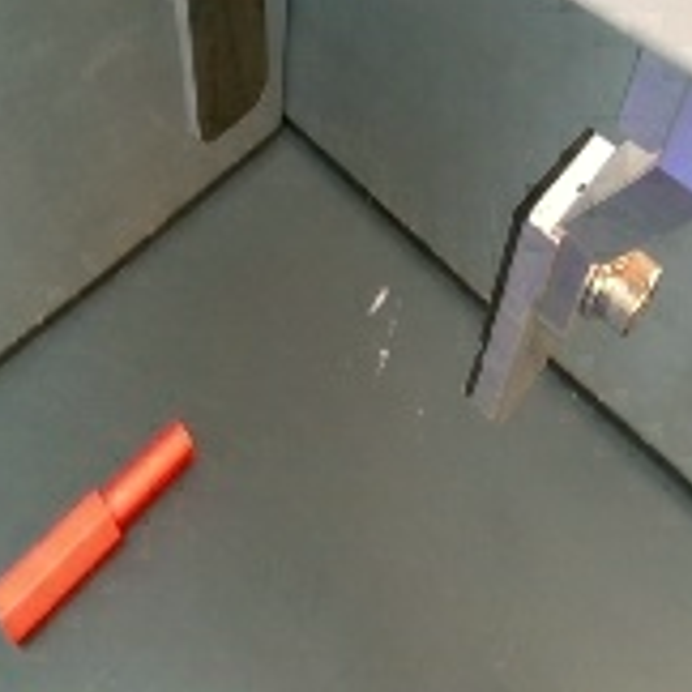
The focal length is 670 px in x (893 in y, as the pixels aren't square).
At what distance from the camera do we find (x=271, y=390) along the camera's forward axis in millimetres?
348

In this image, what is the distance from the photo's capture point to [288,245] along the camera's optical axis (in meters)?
0.396

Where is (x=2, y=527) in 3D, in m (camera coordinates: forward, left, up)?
(0.304, 0.162, -0.064)

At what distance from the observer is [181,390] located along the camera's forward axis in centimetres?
34.5

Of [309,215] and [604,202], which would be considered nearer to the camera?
[604,202]

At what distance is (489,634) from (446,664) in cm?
2.2

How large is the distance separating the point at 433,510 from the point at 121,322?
0.184 metres

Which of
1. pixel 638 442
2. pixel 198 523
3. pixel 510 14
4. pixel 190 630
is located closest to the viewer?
pixel 190 630

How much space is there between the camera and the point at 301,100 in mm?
437

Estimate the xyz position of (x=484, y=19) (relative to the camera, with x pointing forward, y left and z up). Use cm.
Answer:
(37.9, -7.7, 13.7)

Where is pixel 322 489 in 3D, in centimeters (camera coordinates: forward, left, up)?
(32.3, 1.2, -5.2)

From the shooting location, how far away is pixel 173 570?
0.300 m

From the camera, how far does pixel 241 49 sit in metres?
0.167

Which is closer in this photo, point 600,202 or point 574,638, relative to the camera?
point 600,202

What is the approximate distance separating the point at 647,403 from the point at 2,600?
306 millimetres

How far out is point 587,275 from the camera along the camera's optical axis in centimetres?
11.4

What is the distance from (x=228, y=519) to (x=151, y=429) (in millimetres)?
56

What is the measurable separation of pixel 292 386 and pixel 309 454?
3.2 cm

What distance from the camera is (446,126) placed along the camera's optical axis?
390 millimetres

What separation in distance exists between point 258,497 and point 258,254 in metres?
0.120

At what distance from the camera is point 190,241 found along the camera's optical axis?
0.393m

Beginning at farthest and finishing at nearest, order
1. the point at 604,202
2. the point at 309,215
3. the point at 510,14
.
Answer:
the point at 309,215, the point at 510,14, the point at 604,202
